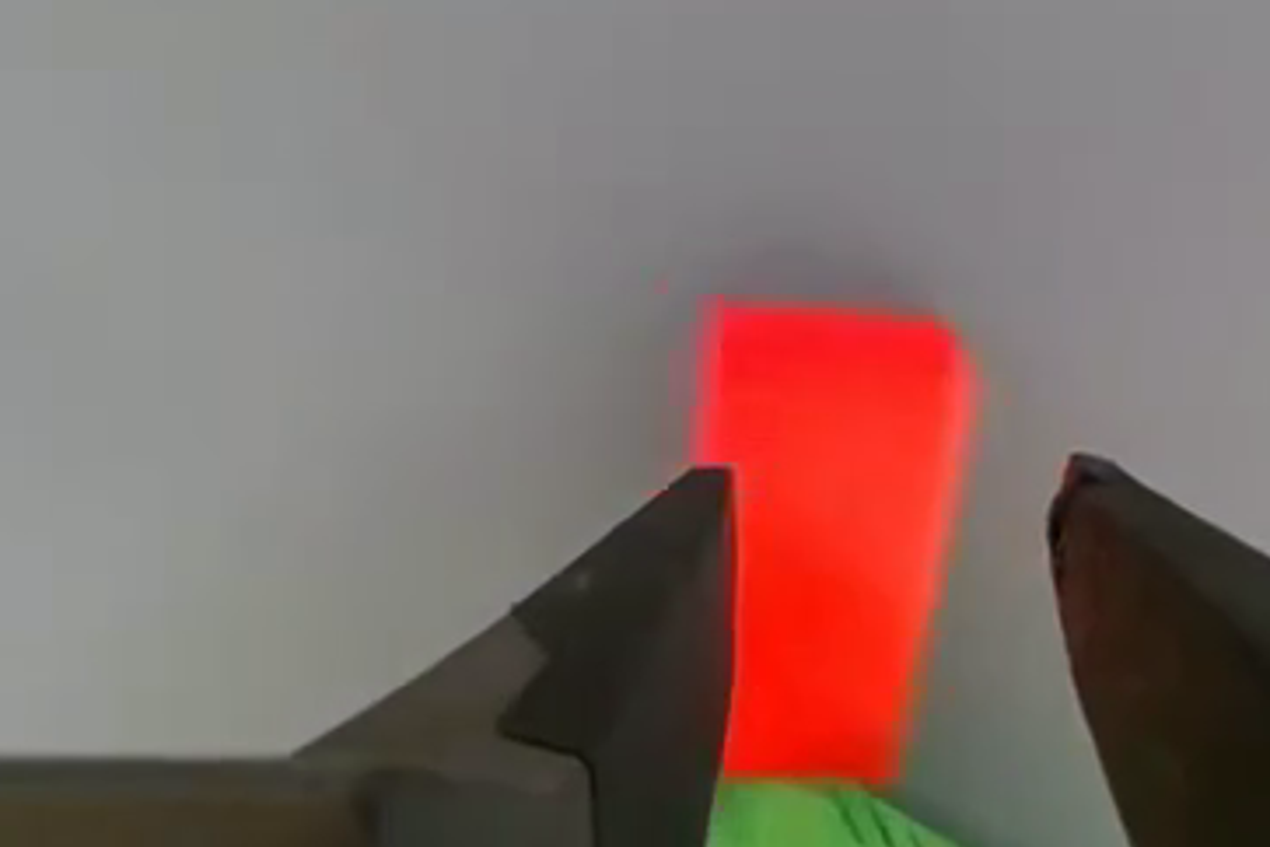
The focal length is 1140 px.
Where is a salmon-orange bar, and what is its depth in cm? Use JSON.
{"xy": [837, 390], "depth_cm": 13.5}
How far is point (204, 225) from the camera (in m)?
0.143
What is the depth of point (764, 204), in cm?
14.8
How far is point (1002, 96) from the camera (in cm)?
14.5
